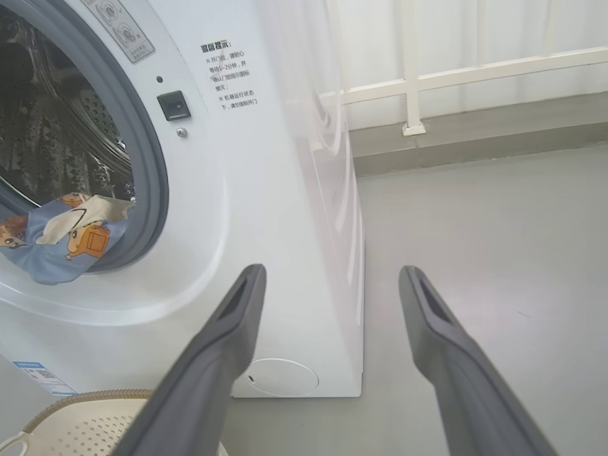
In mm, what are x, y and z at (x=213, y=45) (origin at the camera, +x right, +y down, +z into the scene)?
(-64, -130, 250)

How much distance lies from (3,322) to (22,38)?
48.8 centimetres

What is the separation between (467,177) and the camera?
98.0 centimetres

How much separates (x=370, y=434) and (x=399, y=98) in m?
1.06

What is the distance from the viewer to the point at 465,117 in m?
1.17

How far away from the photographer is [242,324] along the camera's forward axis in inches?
3.33

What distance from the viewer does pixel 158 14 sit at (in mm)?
245

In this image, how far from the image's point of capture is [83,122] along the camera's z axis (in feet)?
2.42

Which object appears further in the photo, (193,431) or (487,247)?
(487,247)

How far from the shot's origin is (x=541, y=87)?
3.626 ft

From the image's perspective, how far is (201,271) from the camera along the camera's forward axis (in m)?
0.40

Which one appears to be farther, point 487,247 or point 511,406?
point 487,247

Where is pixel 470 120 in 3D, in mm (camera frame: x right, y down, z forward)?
(568, -365, 1137)

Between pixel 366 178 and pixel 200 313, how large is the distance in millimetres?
828

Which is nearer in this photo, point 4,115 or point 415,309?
point 415,309

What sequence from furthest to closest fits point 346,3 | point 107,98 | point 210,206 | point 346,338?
1. point 346,3
2. point 346,338
3. point 210,206
4. point 107,98

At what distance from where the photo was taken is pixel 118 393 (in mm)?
467

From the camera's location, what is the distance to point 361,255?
73.7 centimetres

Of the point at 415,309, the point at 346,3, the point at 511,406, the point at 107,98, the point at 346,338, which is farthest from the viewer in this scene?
the point at 346,3

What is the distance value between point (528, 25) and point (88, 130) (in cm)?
121.7

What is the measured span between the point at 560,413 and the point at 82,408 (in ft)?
2.19

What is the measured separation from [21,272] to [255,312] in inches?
20.55

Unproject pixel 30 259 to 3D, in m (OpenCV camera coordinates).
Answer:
(-0.303, 0.035, 0.384)
